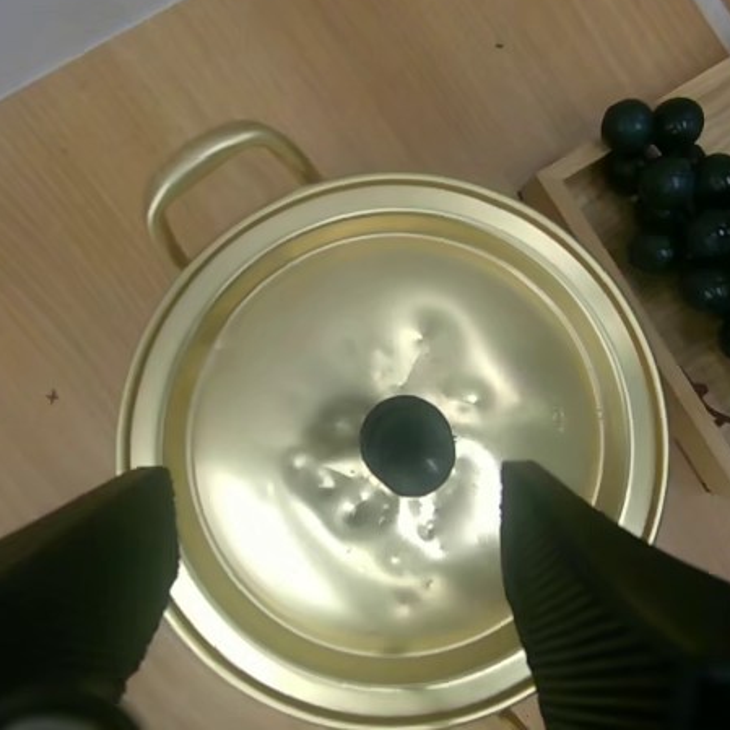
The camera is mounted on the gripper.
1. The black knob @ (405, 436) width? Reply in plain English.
That'd be about 0.028 metres.
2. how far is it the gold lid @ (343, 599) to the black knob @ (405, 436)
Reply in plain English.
roughly 0.062 metres
